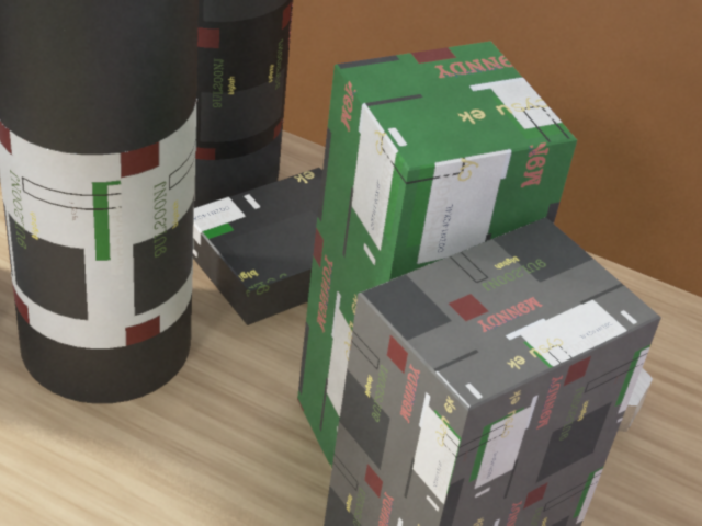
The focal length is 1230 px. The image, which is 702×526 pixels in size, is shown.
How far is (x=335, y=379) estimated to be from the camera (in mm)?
558

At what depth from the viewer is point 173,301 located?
585 millimetres

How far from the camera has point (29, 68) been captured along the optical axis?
18.77 inches

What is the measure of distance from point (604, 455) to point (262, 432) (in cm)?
17.9

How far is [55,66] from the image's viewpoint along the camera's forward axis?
47.2 centimetres

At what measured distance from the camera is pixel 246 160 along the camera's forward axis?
702 mm

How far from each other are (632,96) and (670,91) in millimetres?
34

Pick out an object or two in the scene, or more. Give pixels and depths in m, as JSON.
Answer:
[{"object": "box", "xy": [261, 244], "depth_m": 0.663}]

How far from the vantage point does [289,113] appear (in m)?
1.270

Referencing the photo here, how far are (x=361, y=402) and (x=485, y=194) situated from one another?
0.091m

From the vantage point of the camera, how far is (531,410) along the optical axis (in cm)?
43.1

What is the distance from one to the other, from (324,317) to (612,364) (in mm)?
153

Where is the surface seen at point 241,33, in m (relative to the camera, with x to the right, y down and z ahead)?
(-0.057, -0.120, 0.641)

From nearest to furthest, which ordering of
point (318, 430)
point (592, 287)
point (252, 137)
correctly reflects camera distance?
point (592, 287) < point (318, 430) < point (252, 137)

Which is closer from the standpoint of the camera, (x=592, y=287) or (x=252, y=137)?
(x=592, y=287)

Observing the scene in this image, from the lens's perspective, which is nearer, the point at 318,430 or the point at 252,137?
the point at 318,430

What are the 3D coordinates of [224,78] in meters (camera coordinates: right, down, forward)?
(-0.068, -0.099, 0.657)

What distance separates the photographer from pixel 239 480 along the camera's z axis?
57.9 centimetres
